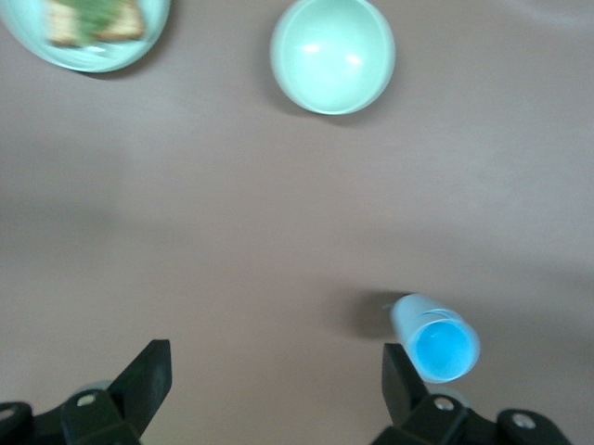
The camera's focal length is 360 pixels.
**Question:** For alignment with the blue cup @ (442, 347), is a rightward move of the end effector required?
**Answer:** Yes

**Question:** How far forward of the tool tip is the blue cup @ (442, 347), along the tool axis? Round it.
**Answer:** Approx. 28 centimetres

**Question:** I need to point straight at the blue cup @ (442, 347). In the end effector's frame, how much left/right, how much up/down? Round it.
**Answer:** 19 centimetres right, then 12 centimetres down

